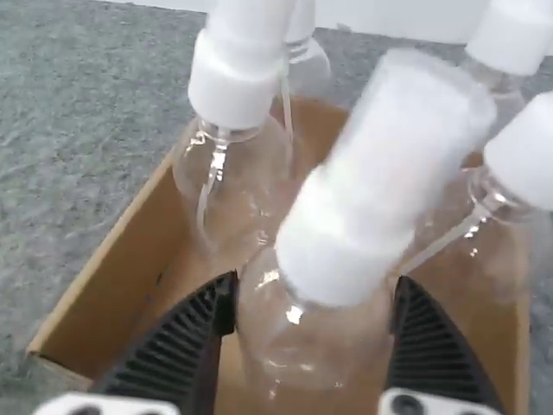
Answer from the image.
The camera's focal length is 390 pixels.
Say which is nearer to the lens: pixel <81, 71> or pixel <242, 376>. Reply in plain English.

From the camera's viewpoint, the closer of pixel <81, 71> and pixel <242, 376> is pixel <242, 376>.

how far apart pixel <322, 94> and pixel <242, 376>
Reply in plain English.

distance from pixel <322, 94> to pixel <242, 376> is roughly 9 inches

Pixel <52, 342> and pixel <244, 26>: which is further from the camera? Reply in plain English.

Out of pixel <52, 342> and pixel <244, 26>, the one further from the camera is pixel <52, 342>.

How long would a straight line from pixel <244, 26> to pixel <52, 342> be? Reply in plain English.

The actual distance between pixel <244, 26> and pixel <52, 342> is close to 5 inches.

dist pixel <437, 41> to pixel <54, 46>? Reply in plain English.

distance from pixel <437, 41> to pixel <54, 46> is roughly 14 inches

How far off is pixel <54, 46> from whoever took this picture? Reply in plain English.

As far as I can tell, pixel <54, 46> is 14 inches from the camera.

